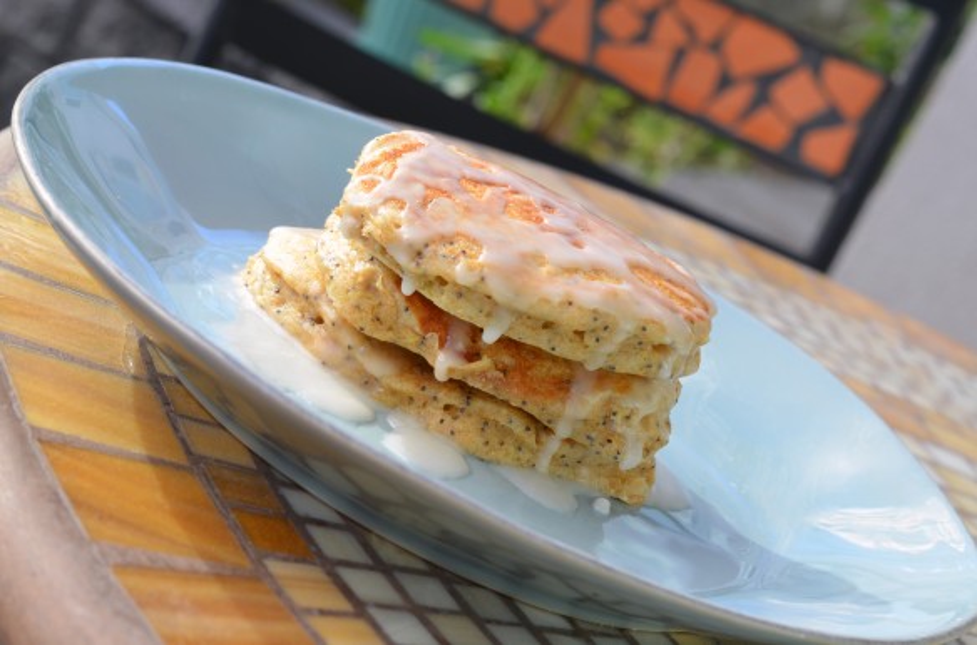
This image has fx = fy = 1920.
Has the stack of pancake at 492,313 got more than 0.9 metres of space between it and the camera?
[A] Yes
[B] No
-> [B]
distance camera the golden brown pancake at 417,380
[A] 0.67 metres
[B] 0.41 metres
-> [B]
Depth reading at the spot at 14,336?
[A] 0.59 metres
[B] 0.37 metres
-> [B]
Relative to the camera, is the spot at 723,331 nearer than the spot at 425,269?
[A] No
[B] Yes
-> [A]
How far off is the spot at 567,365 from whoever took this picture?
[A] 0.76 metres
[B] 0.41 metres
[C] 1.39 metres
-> [B]
